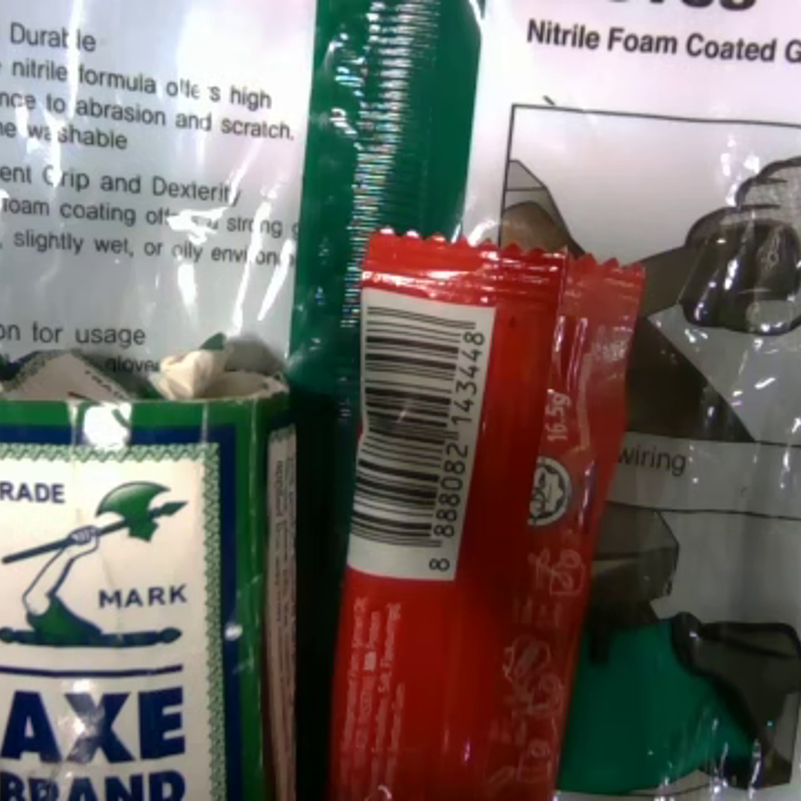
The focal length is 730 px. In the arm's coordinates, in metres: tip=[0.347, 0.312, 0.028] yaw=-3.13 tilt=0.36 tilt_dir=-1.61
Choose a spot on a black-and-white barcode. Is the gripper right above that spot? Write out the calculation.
Black-and-white barcode: at (408, 510)
Spot straight below the gripper: (435, 657)
Offset right in the picture: about -0.003 m
Offset up in the picture: about 0.022 m
Picture right, in the arm's axes = (cos(yaw), sin(yaw)) = (cos(-3.13), sin(-3.13)) = (-1.000, -0.012)
Picture up, in the arm's axes = (-sin(yaw), cos(yaw)) = (0.012, -1.000)
Move = offset right * picture right + offset up * picture up = -0.003 * (-1.000, -0.012) + 0.022 * (0.012, -1.000) = (0.003, -0.022) m
Target = tip + move = (0.347, 0.312) + (0.003, -0.022) = (0.350, 0.290) m
Length of the move = sqrt(0.003^2 + (-0.022)^2) = 0.022 m
Lined up (within 0.02 m)? 0.022 >= 0.02, so no
